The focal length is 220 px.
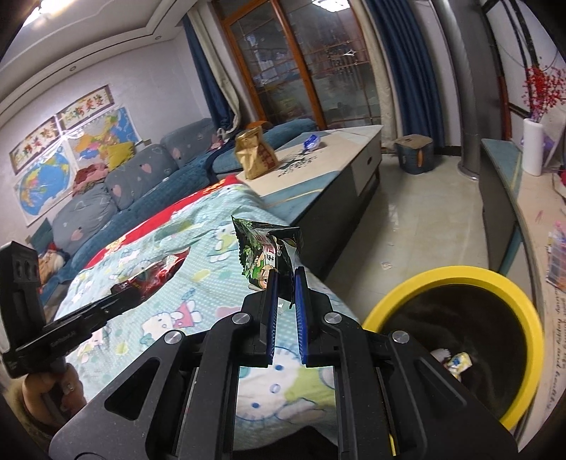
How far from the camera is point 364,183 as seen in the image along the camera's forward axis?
116.7 centimetres

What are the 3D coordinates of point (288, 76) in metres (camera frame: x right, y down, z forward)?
(0.072, -1.743, 2.135)

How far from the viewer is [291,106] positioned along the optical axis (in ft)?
7.893

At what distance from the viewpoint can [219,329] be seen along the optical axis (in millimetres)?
71

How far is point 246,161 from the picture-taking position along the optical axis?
42.45 inches

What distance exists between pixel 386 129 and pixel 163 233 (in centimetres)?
185.7

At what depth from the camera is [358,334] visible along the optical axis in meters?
0.067

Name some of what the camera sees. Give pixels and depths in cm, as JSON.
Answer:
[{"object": "green snack bag", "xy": [264, 253], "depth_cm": 13.8}]

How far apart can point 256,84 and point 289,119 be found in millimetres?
677

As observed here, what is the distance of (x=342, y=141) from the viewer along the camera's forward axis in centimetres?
118.4

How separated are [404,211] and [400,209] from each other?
34 mm

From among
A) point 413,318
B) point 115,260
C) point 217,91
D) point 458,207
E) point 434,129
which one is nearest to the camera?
point 413,318

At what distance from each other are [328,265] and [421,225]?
565 mm

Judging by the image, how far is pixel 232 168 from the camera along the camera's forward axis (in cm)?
187.9

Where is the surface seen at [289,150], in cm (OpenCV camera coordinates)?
(4.3, -49.4, 137.7)

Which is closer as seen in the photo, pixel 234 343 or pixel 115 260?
pixel 234 343

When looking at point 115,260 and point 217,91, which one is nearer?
point 115,260

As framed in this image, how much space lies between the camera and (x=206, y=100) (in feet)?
7.855
